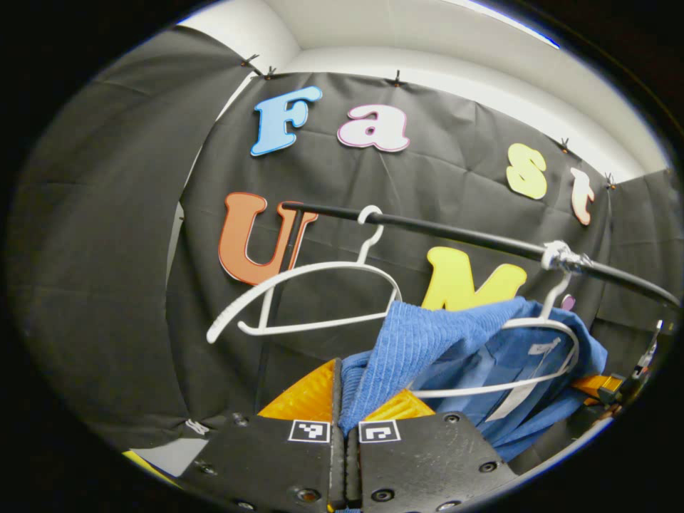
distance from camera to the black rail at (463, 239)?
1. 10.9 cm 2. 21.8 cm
2
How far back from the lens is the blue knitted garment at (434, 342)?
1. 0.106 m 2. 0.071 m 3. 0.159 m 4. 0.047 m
1
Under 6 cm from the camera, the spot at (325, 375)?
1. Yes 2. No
2
